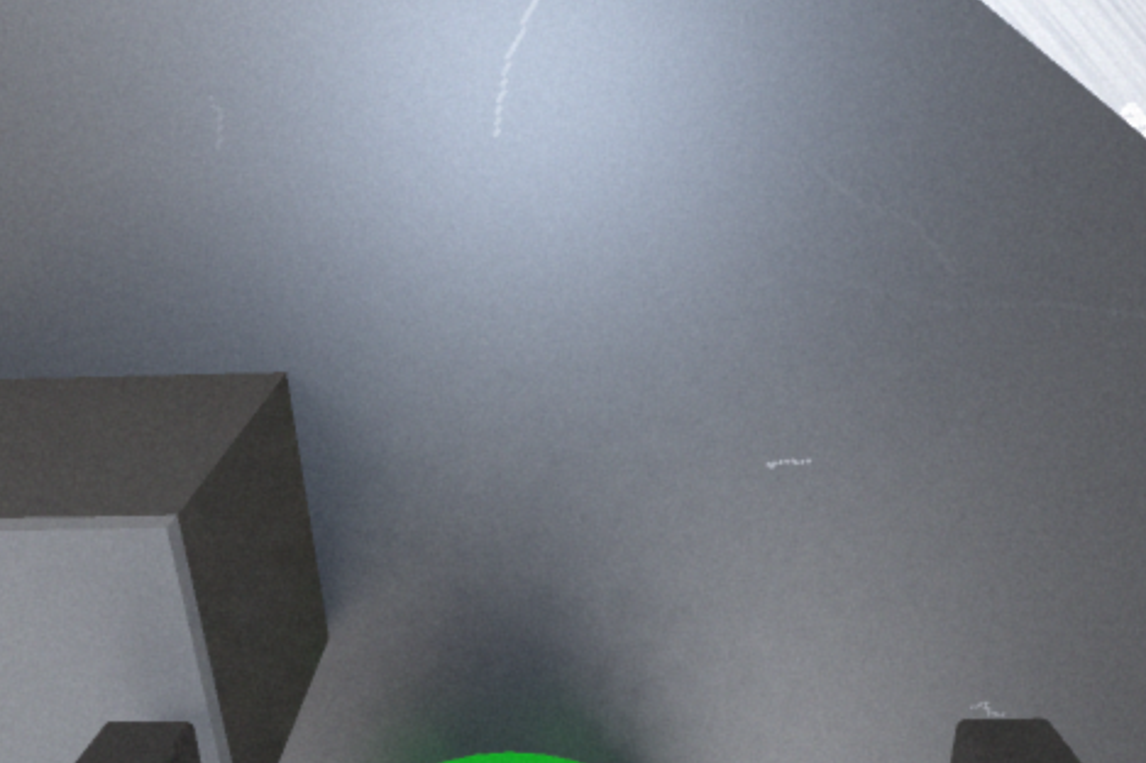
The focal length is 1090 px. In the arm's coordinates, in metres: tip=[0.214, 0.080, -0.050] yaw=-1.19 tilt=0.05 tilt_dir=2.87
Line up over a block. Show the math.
Block: at (35, 595)
Where the gripper would land: (583, 535)
Gap right in the picture ≈ -0.055 m
Gap up in the picture ≈ 0.017 m (measured parallel to the ground, though from here the point appears below the landing spot)
Picture right, in the arm's axes = (cos(yaw), sin(yaw)) = (cos(-1.19), sin(-1.19)) = (0.372, -0.928)
Picture up, in the arm's axes = (-sin(yaw), cos(yaw)) = (0.928, 0.372)
Move = gap right * picture right + gap up * picture up = -0.055 * (0.372, -0.928) + 0.017 * (0.928, 0.372) = (-0.005, 0.057) m
Target = tip + move = (0.214, 0.080) + (-0.005, 0.057) = (0.209, 0.137) m
Length of the move = sqrt((-0.005)^2 + 0.057^2) = 0.057 m
Lined up already (within 0.02 m)? 0.057 >= 0.02, so no
